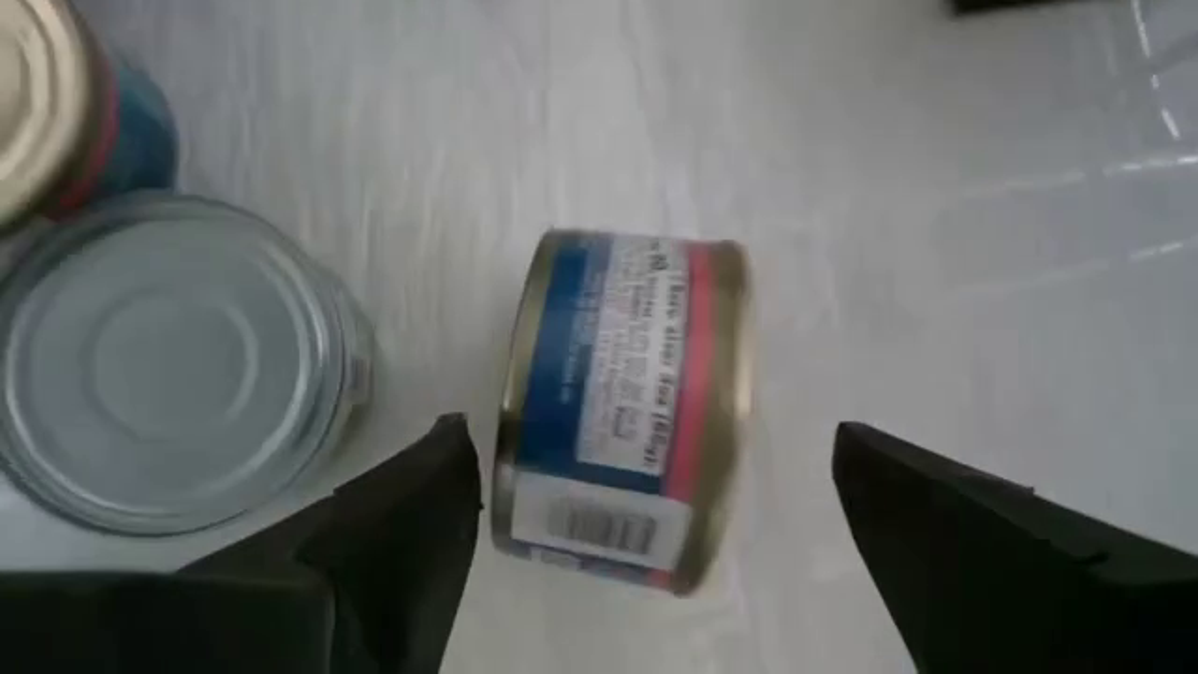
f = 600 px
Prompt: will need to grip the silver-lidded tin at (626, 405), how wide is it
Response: 4.3 cm

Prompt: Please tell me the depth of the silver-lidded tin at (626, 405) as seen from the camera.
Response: 10.8 cm

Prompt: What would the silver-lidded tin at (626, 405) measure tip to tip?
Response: 6.8 cm

